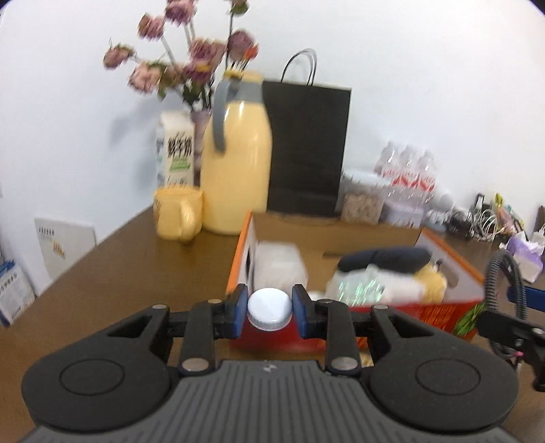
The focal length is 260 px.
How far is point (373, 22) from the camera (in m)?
0.515
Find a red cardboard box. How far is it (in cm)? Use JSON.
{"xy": [437, 315], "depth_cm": 21.5}
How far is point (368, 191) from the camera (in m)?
0.572
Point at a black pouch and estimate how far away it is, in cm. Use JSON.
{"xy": [384, 259], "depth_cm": 31.6}
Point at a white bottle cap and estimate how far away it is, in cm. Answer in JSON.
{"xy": [270, 307], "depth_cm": 13.1}
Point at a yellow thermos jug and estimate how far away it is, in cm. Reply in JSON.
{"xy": [235, 170], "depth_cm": 45.0}
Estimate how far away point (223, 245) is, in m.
0.443
